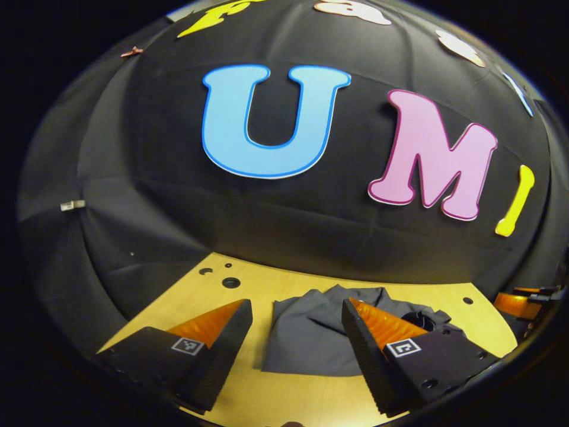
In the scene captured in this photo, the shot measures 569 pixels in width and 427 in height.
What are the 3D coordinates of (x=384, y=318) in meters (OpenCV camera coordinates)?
(0.070, 0.086, 0.102)

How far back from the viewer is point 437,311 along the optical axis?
348 mm

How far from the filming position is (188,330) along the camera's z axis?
9.1 cm

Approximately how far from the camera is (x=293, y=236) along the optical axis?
0.490 metres

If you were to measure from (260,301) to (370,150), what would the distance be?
1.567 ft

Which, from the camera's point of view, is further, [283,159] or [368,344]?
[283,159]

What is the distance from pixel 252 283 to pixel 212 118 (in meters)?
0.503

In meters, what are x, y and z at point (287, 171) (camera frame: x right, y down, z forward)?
(0.005, -0.104, 0.401)

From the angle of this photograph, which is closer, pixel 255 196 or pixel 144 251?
pixel 255 196

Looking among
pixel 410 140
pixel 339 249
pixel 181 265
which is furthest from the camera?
pixel 181 265

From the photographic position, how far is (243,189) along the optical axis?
44.8cm

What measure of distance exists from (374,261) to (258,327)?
364 mm

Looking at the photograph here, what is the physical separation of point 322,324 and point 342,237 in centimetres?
24.8

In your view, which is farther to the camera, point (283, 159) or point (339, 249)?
point (339, 249)

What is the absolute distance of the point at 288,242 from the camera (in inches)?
19.80

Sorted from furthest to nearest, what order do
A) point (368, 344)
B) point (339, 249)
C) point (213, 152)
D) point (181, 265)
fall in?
point (181, 265) → point (339, 249) → point (213, 152) → point (368, 344)

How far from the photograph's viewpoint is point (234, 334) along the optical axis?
10.9 centimetres

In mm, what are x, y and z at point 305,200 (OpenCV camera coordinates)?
(48, -35, 430)

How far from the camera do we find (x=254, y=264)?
0.596 m

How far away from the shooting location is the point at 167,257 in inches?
22.65

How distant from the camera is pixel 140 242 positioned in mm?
522

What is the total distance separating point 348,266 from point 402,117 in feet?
1.518

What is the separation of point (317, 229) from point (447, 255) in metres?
0.430
